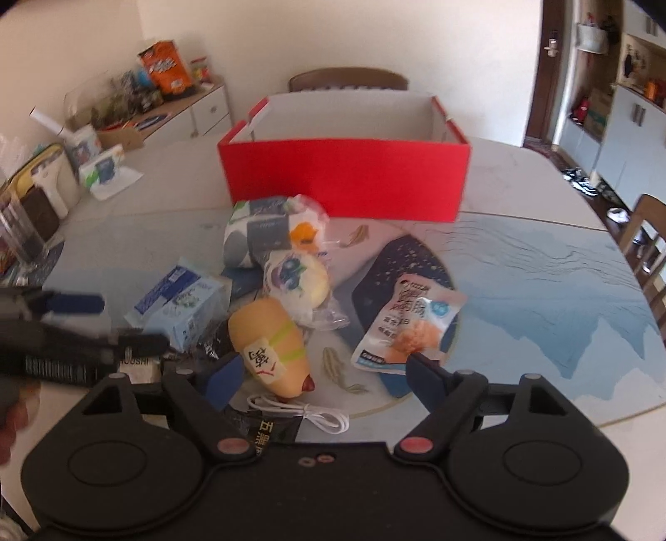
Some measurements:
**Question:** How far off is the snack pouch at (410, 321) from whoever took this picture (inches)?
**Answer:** 10.1 inches.

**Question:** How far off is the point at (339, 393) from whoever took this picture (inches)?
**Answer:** 9.3 inches.

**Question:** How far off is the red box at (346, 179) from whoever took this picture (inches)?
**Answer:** 13.1 inches.

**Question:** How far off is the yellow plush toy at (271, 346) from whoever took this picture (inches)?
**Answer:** 8.1 inches.

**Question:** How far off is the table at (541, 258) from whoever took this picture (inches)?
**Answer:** 12.4 inches.

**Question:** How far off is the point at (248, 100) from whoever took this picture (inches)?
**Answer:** 44.6 inches.

